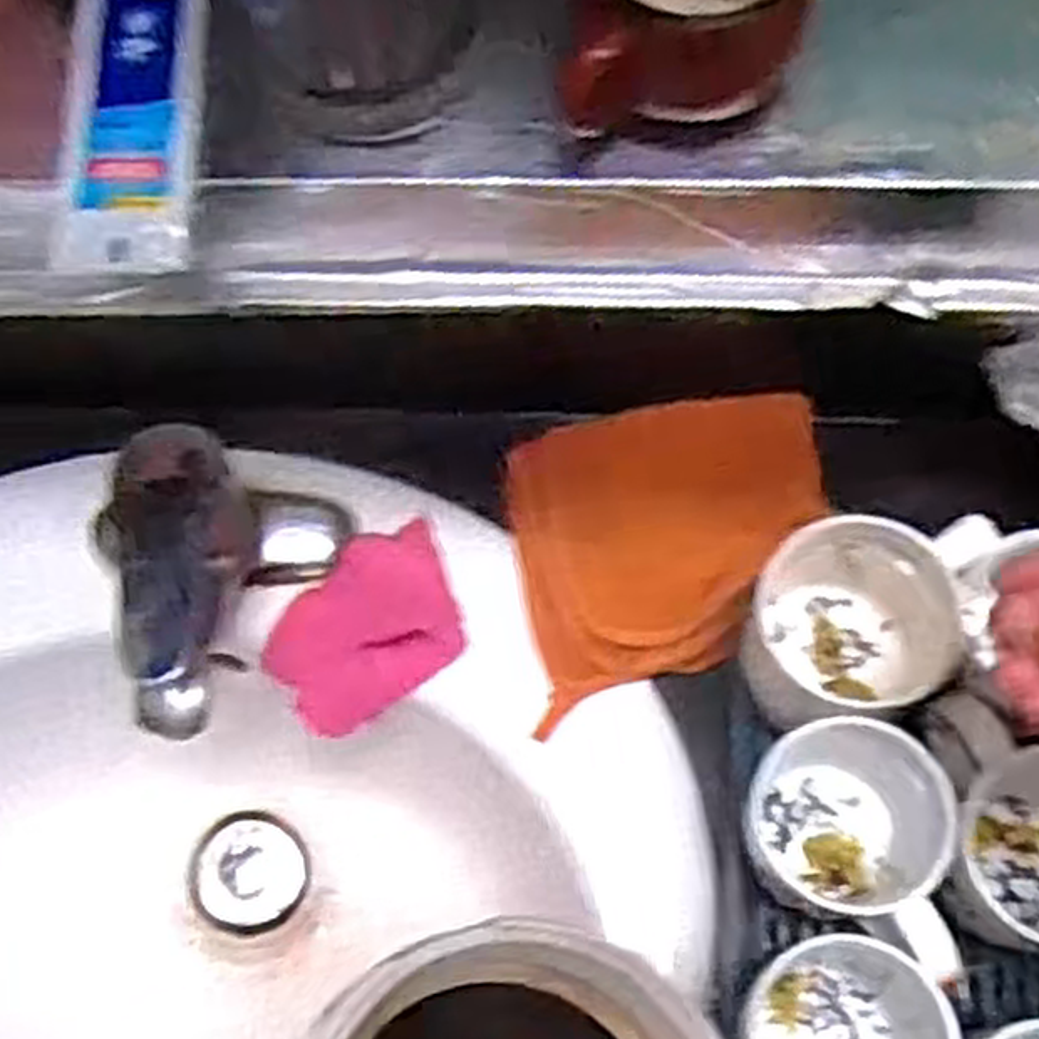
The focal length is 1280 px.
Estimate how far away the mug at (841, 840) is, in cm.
55.7
